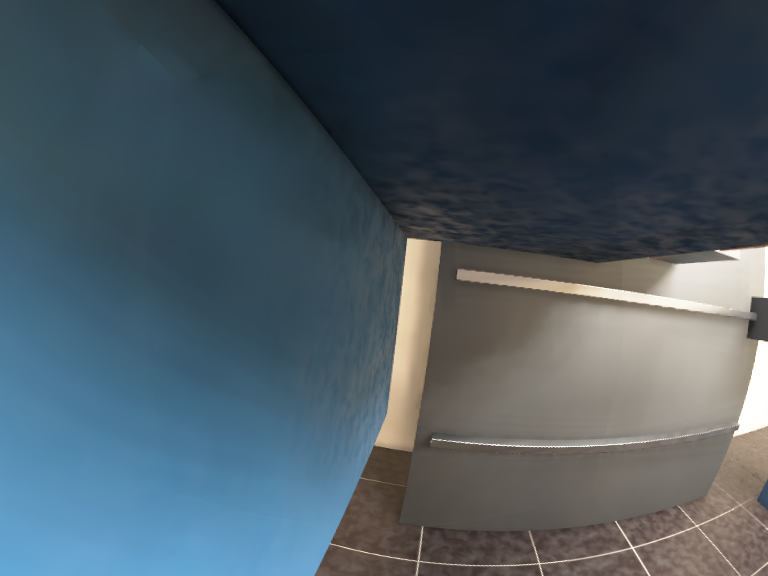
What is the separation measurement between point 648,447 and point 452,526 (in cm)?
77.2

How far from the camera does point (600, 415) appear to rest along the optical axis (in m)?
0.755

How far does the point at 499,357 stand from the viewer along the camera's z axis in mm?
817

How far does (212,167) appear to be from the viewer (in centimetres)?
10.7

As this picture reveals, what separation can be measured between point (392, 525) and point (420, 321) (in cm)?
89.4

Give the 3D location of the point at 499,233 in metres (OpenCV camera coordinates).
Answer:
(0.230, -0.109, 0.568)

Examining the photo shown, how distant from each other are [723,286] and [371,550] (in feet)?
5.298

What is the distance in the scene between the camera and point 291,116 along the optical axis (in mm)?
159

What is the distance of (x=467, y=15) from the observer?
83 millimetres

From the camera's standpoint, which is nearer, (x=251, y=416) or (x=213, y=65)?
(x=213, y=65)

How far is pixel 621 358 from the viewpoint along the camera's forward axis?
29.21 inches

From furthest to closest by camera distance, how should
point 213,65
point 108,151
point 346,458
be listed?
1. point 346,458
2. point 213,65
3. point 108,151

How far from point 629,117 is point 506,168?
0.133 metres

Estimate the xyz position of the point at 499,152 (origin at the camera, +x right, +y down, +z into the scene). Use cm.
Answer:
(9.2, -10.8, 21.4)

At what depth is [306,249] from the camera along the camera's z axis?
0.701ft

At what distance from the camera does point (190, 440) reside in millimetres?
104

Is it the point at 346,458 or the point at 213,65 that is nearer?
the point at 213,65

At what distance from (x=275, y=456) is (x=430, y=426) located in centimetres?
76.8

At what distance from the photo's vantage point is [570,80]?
0.106 m

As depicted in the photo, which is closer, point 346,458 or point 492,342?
point 346,458

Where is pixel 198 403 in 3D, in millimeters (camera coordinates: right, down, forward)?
(-83, 52, 112)

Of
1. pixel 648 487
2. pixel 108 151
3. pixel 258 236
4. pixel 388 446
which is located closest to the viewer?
pixel 108 151

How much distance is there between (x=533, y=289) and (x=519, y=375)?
0.837 ft
